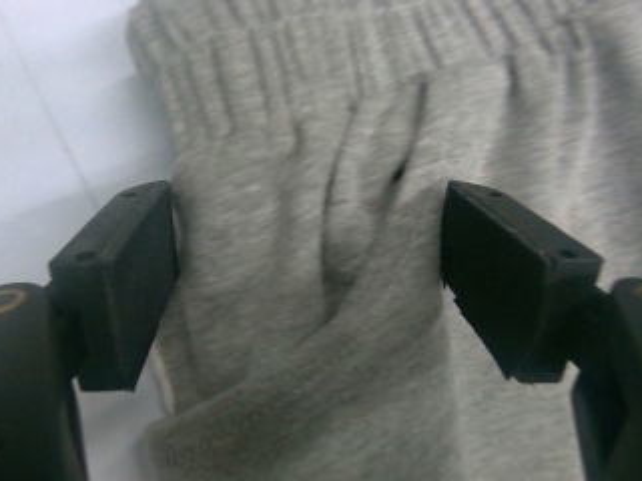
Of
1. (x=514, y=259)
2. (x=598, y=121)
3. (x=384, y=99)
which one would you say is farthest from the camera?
(x=598, y=121)

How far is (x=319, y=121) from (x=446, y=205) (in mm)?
36

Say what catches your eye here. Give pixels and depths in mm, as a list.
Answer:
- ribbed waistband (342, 51): 110 mm

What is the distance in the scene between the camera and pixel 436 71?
114mm

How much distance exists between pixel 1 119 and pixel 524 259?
0.124 meters

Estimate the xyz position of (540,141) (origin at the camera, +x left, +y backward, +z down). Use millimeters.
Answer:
(-58, -120, -26)

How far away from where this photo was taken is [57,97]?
0.108m

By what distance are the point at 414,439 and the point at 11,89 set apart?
0.130 metres

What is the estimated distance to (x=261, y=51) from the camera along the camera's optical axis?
0.343ft

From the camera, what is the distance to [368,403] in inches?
3.73

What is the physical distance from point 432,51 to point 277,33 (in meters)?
0.040

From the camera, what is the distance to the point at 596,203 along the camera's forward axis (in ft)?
0.427

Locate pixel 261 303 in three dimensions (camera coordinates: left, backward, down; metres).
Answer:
(0.013, -0.096, 0.014)

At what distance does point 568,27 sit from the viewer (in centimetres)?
12.9

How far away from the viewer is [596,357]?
2.81 inches

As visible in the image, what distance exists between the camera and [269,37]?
0.105m

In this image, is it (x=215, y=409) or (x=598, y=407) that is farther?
(x=215, y=409)

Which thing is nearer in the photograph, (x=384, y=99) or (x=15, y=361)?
(x=15, y=361)
